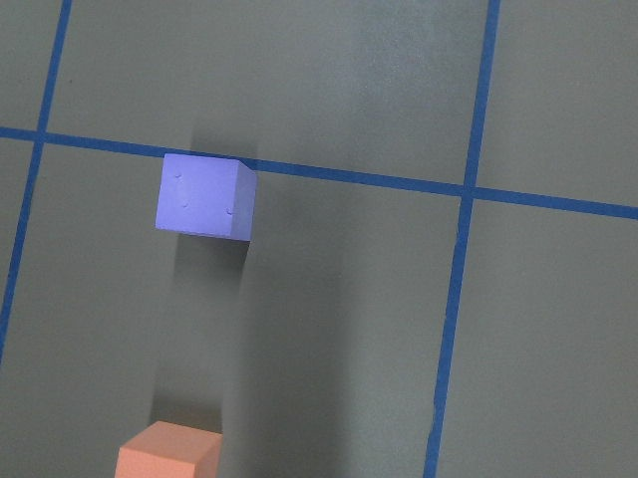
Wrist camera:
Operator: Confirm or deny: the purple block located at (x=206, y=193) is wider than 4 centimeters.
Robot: Yes.
